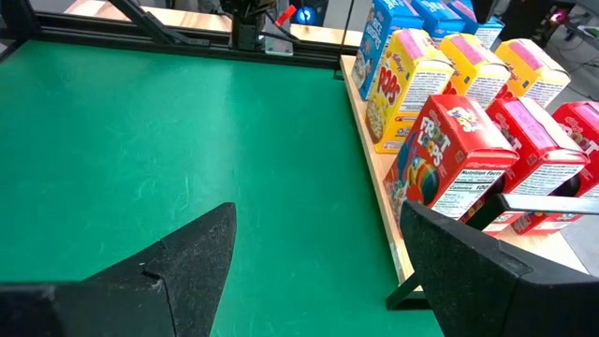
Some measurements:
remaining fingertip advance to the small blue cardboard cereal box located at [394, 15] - 296 mm
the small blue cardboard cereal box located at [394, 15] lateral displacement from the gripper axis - 102 mm to the right
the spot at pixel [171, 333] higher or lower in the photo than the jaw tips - lower
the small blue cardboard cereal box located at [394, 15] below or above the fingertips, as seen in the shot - above
